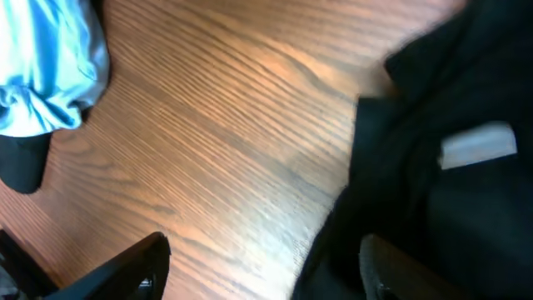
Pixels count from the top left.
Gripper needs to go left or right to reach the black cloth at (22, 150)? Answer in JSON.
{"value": "left"}
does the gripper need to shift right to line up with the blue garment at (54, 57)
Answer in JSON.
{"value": false}
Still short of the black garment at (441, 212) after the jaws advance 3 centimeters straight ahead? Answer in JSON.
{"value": true}
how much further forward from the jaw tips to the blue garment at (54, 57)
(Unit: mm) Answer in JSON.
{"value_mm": 201}
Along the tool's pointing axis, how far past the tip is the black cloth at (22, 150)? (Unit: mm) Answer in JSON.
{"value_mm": 198}
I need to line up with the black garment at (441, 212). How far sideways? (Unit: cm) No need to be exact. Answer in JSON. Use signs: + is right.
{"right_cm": 9}
